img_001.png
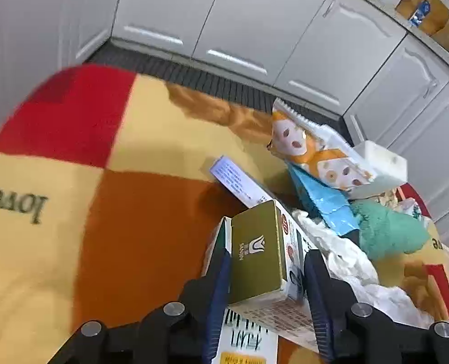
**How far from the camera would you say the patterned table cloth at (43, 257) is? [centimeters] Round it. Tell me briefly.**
It's about 16 cm away.

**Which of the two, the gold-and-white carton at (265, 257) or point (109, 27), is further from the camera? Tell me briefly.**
Point (109, 27), I'd say.

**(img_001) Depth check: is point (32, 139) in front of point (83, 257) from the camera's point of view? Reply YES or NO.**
NO

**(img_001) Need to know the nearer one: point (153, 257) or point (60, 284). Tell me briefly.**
Pretty sure it's point (60, 284).

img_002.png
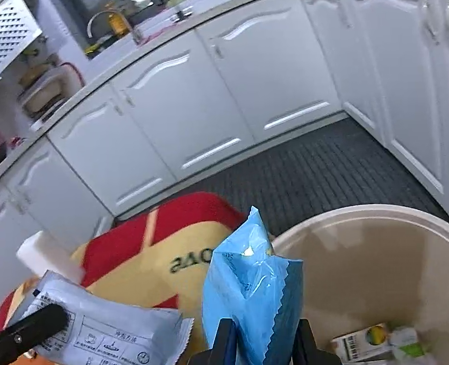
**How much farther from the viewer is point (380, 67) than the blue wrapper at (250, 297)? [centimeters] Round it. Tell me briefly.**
65 cm behind.

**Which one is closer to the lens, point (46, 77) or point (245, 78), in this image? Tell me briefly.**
It looks like point (245, 78) is nearer.

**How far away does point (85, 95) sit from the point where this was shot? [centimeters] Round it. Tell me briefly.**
I'd estimate 129 cm.

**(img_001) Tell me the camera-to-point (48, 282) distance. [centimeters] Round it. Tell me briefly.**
Point (48, 282) sits about 15 cm away.

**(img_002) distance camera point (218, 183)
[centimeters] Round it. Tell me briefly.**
Roughly 147 cm.

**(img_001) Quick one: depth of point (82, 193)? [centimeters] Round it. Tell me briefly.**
Roughly 20 cm.

